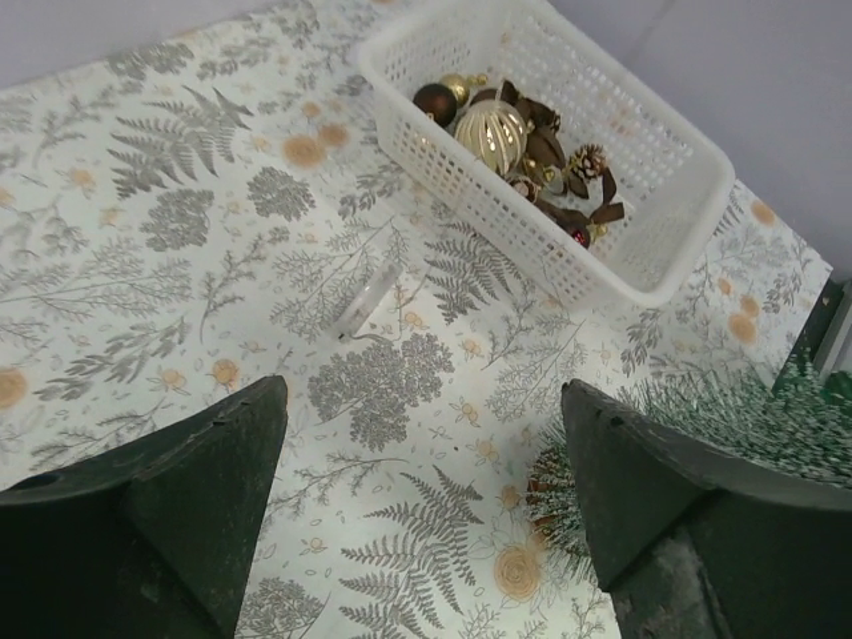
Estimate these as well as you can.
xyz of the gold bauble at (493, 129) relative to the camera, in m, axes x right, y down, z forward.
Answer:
(0.063, -0.189, 0.501)
